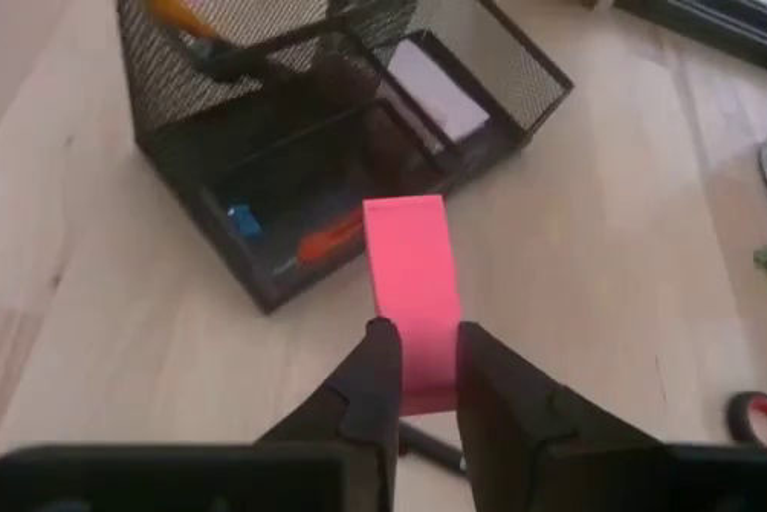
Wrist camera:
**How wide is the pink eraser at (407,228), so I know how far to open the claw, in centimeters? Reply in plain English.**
The pink eraser at (407,228) measures 2 cm across.

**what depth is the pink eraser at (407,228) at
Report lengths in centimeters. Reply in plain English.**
The estimated depth of the pink eraser at (407,228) from the camera is 12 cm.

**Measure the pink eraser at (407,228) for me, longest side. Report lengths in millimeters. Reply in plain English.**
The length of the pink eraser at (407,228) is about 50 mm.

